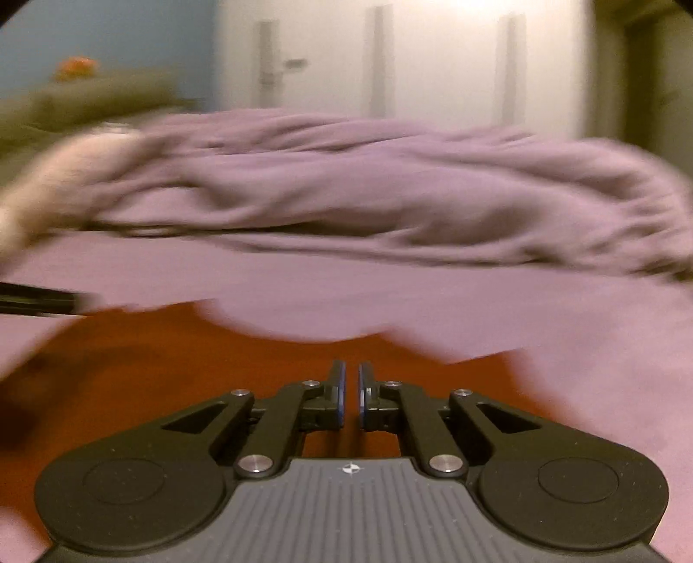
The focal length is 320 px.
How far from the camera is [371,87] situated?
1.701 meters

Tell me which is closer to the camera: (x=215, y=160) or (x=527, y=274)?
(x=527, y=274)

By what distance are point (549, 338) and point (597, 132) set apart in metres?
3.098

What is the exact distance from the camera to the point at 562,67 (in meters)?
1.195

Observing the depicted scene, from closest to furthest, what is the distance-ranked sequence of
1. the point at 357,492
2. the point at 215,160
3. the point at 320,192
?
1. the point at 357,492
2. the point at 320,192
3. the point at 215,160

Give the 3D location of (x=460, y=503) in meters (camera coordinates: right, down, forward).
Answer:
(0.019, 0.036, 0.045)

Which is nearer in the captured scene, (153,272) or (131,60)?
(153,272)

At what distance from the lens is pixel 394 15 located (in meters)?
1.389

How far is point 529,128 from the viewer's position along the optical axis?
1.490 m

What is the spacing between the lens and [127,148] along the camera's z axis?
0.565 metres

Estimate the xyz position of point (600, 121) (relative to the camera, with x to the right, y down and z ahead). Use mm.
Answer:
(2277, -1557, 1950)

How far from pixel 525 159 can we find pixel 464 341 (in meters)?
0.375

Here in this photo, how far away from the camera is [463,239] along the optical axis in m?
0.401

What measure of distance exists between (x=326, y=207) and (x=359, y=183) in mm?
55

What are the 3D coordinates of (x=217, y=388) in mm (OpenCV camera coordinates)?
(-100, 72, 223)

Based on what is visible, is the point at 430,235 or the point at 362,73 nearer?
the point at 430,235

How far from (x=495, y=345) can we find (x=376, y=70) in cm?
195.5

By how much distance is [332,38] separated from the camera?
158.6cm

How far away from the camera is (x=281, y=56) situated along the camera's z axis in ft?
5.711

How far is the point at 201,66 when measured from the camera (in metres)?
1.705

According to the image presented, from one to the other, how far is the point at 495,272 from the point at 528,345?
0.138m

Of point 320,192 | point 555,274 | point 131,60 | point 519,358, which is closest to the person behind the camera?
point 519,358

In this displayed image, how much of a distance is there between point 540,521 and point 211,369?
0.252m
